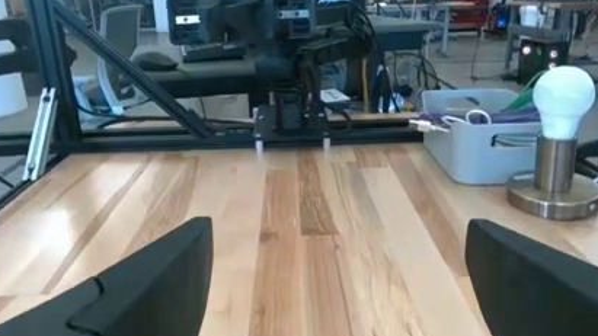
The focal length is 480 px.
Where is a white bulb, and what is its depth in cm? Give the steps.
Location: (565, 89)
Opposite edges: (563, 66), (563, 138)
Size in the image = 138 - 66 = 72 px
Actual size ≈ 7.7 cm
Distance = focal length * actual size / size in the image = 480 * 7.7 / 72 = 51.3 cm
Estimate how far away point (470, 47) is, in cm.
516.0
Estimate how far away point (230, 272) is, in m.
0.43
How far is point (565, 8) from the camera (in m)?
4.52
